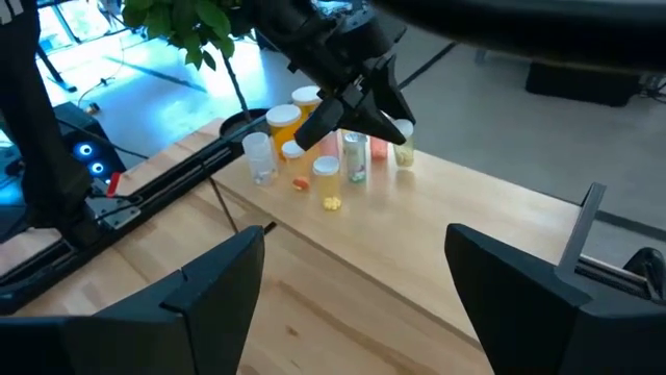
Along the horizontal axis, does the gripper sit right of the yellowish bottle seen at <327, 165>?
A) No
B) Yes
B)
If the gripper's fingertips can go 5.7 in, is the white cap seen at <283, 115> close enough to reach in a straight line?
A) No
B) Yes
A)
